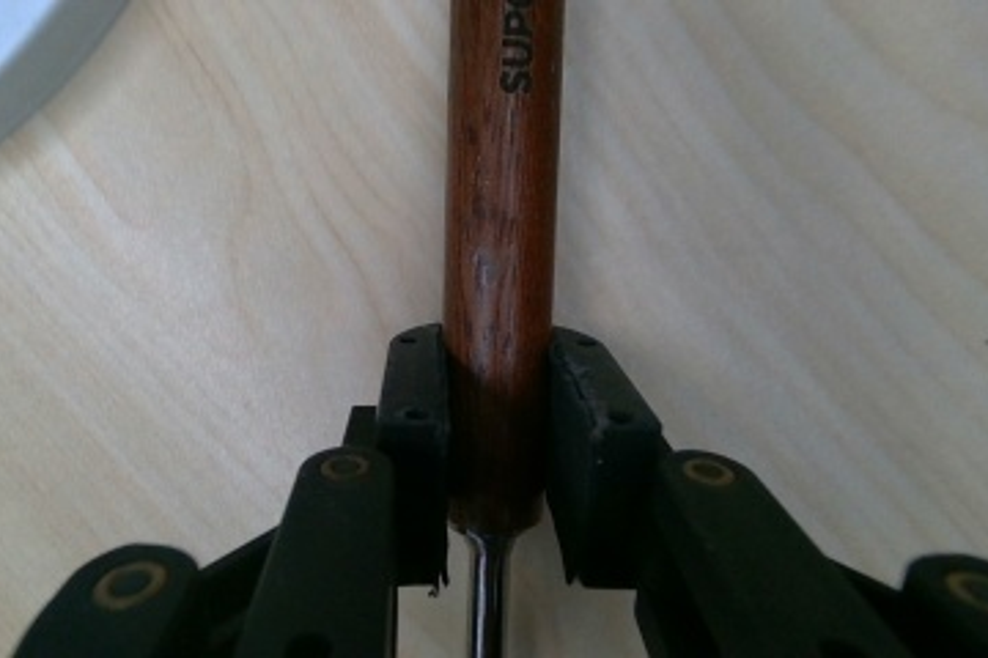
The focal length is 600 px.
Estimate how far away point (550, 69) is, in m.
0.078
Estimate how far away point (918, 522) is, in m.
0.115
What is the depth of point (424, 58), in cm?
10.9
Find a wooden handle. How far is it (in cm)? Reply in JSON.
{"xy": [503, 34], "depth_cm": 7.7}
